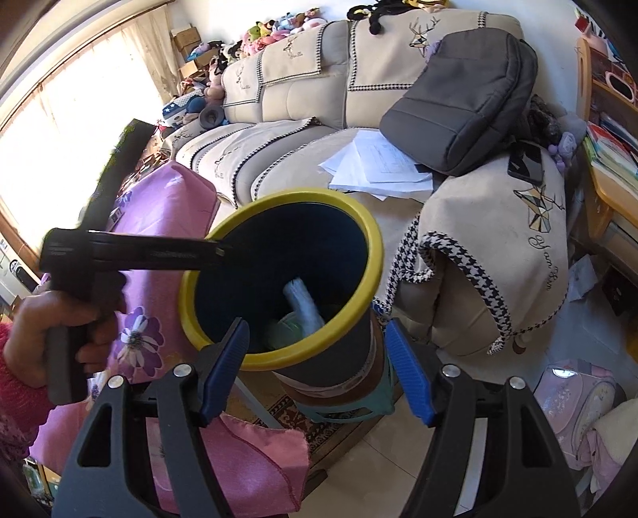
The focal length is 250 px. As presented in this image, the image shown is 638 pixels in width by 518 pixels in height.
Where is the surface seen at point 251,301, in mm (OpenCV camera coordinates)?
(-102, 63, 369)

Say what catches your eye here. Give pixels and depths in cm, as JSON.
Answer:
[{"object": "grey bag", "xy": [462, 107], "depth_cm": 34.4}, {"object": "pink cloth-covered table", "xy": [158, 207], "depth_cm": 32.9}, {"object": "beige sofa", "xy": [302, 103], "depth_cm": 111.0}, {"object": "wrapper", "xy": [302, 305], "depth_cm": 36.3}]

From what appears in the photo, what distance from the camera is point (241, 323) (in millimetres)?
104

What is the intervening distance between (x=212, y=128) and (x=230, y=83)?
0.433 meters

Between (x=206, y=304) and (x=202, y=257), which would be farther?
(x=206, y=304)

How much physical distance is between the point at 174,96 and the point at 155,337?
9.760 feet

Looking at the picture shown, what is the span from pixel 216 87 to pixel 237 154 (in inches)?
55.17

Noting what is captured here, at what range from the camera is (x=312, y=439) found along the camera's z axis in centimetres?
64.2

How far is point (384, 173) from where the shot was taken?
19.18 inches

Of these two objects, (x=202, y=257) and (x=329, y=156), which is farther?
(x=329, y=156)

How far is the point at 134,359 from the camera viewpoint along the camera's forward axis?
15.4 centimetres

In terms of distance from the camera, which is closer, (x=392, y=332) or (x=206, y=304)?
(x=392, y=332)

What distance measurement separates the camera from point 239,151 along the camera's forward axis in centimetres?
101.6

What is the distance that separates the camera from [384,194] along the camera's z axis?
460mm

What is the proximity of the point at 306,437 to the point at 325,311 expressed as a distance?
54.8 cm

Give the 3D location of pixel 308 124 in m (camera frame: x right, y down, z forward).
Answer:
(-0.040, -0.662, 1.068)

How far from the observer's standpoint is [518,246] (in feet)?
0.813

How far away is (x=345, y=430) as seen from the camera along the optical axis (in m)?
0.640
